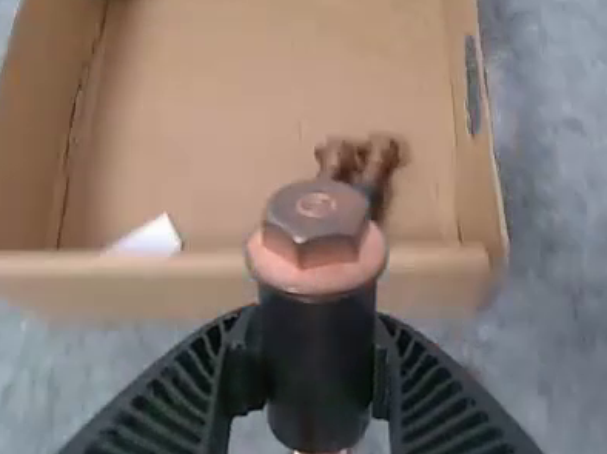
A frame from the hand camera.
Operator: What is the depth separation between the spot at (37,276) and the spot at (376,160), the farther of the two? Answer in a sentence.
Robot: Subtracting the depth of the spot at (37,276) from that of the spot at (376,160) gives 0.057 m.
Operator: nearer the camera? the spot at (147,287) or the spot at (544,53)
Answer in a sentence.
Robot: Looking at the spot at (147,287) and the spot at (544,53), what sits nearer the lens is the spot at (147,287).
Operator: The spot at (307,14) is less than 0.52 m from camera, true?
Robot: yes
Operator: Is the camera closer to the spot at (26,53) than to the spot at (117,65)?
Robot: yes
